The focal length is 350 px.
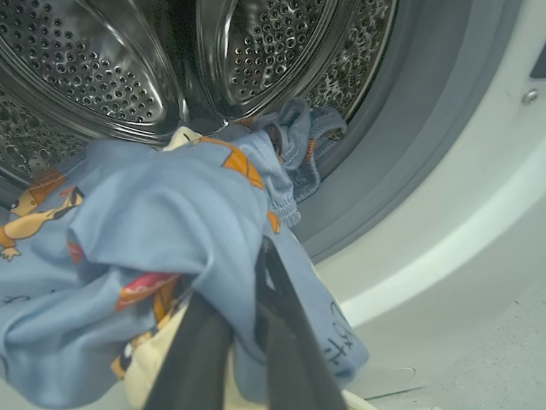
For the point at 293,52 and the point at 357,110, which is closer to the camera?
the point at 357,110

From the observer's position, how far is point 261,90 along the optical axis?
21.59 inches

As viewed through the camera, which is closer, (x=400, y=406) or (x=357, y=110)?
(x=357, y=110)

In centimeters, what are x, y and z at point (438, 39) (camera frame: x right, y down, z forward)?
(8.2, -8.2, 17.8)

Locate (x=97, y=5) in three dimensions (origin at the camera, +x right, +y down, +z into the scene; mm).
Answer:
(-210, -239, 407)

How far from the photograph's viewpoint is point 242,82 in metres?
0.538

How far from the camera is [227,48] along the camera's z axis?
495 millimetres

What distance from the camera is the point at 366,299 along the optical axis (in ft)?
1.005

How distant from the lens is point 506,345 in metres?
0.574

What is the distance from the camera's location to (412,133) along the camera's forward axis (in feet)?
0.673

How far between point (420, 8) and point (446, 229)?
15.7cm

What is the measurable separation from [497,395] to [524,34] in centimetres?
53.9

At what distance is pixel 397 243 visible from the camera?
27.4 centimetres

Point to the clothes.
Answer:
(135, 244)

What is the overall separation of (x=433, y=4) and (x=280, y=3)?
0.349 m

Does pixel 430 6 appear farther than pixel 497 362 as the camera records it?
No

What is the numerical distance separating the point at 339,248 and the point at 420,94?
11.8 centimetres

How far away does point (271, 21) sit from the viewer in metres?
0.484
